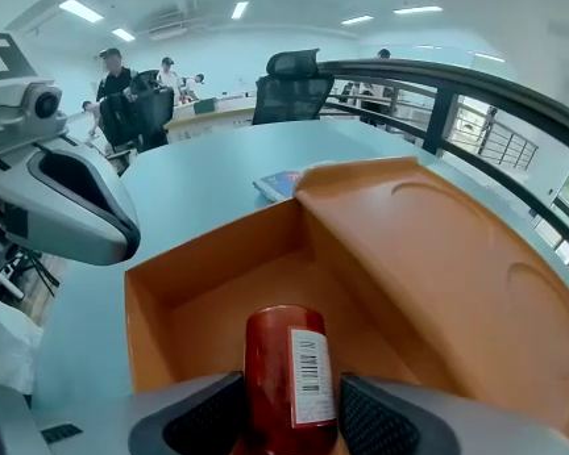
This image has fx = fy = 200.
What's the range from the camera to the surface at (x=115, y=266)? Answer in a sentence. The depth of the surface at (x=115, y=266) is 21.8 cm.
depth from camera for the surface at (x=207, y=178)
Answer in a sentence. Along the camera's viewing axis, the surface at (x=207, y=178) is 37.8 cm out.
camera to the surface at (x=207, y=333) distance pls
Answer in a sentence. The depth at the surface at (x=207, y=333) is 13.2 cm.
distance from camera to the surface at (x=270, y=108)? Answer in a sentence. Along the camera's viewing axis, the surface at (x=270, y=108) is 111.1 cm out.
